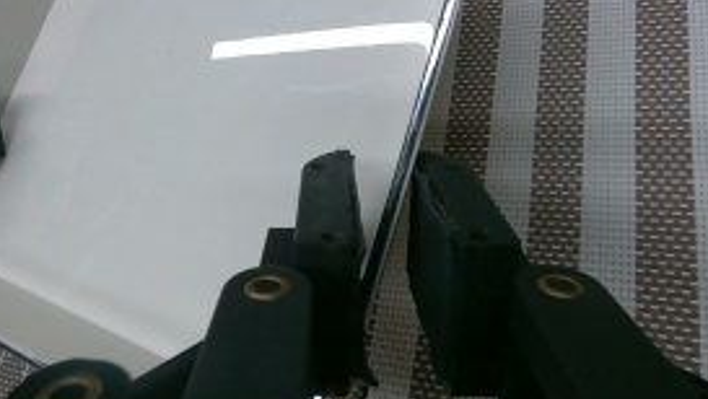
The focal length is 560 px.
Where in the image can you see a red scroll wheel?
I can't spot any red scroll wheel.
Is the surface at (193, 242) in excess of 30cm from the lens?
no
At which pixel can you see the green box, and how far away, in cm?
I don't see any green box in this image.
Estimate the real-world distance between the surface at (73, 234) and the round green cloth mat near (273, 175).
I can't tell, because I don't see any round green cloth mat.
